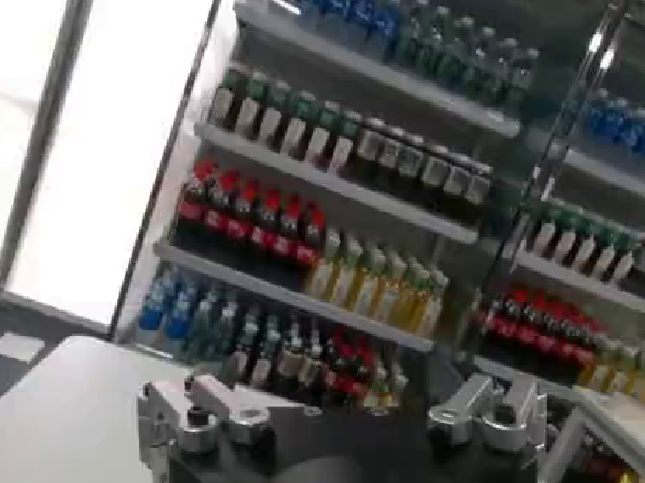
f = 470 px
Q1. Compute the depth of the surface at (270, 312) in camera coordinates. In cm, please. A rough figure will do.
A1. The depth is 155 centimetres.

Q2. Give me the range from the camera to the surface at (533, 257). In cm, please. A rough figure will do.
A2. About 144 centimetres.

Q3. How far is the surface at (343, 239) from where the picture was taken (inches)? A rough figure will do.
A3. Maybe 57 inches.

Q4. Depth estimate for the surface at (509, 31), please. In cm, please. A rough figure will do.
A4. Close to 151 centimetres.

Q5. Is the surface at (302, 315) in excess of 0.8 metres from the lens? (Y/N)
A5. Y

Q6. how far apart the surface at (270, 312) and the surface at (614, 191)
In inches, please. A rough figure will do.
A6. Around 48 inches.

